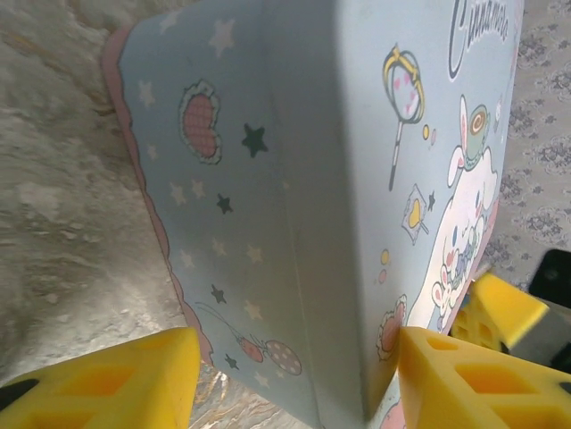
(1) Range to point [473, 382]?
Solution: About 0.071 m
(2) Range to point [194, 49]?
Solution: About 0.065 m
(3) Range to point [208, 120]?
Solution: About 0.070 m
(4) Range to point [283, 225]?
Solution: About 0.069 m
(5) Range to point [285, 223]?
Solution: About 0.068 m
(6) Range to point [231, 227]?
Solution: About 0.080 m
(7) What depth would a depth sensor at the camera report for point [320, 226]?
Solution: About 0.063 m
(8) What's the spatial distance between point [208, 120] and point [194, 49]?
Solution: About 0.013 m
